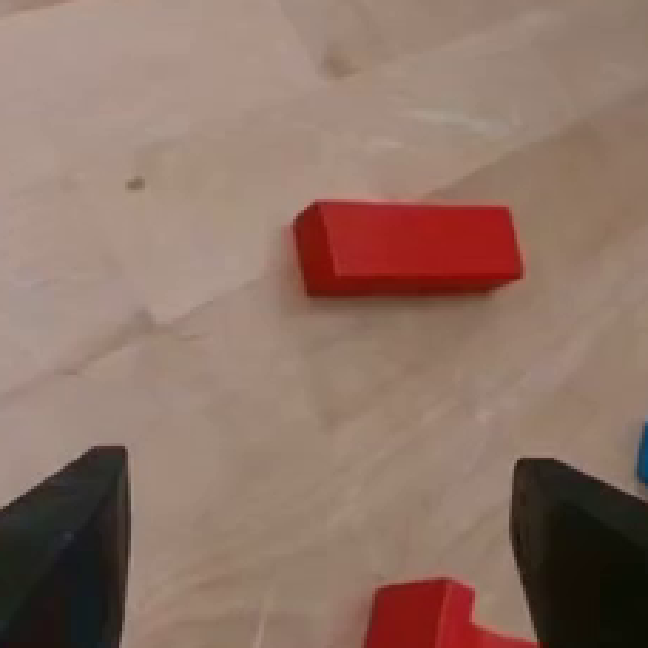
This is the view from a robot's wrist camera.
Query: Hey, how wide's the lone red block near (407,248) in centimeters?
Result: 2.8 cm
